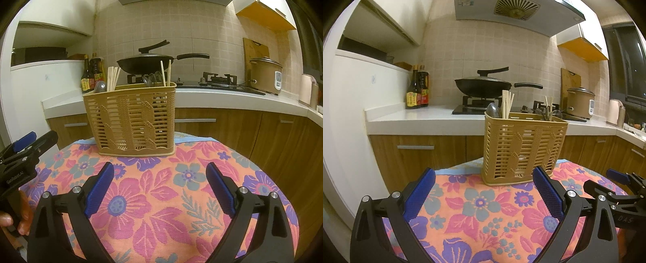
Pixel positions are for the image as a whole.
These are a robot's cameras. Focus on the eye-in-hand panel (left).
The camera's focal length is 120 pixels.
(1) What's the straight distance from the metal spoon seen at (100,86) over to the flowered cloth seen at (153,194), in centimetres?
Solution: ~25.4 centimetres
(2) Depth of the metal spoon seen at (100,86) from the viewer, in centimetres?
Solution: ~25.5 centimetres
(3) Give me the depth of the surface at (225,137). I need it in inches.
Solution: ~17.1 inches
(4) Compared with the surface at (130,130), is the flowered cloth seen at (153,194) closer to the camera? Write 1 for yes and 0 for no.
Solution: 1
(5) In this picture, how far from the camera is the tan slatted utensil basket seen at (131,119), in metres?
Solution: ~0.225 metres
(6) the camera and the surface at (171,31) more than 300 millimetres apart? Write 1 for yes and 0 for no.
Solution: 1
